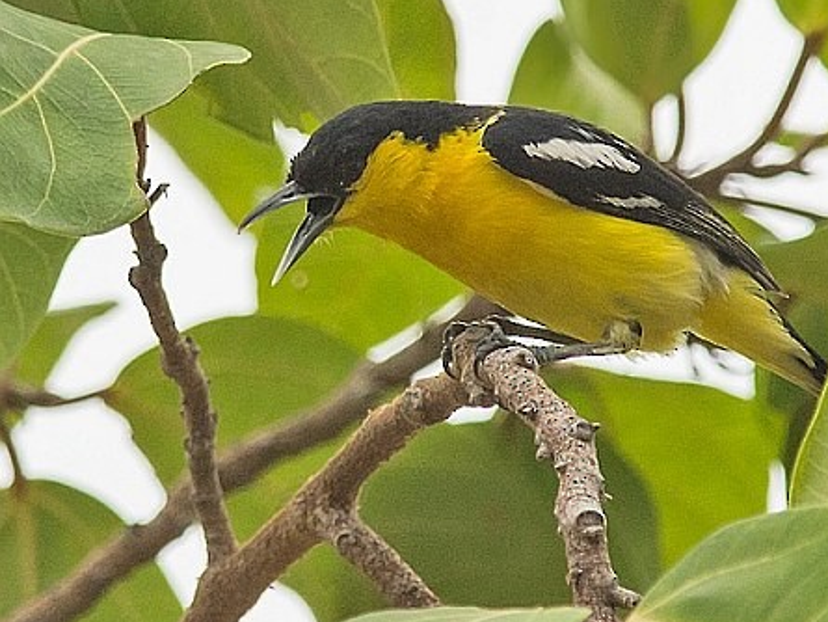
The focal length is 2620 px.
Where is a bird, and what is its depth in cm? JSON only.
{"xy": [547, 229], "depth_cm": 62.0}
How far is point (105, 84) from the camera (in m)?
0.410
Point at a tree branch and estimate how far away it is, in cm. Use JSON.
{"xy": [181, 373], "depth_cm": 46.1}
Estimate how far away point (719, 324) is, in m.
0.654
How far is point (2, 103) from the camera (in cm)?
40.3
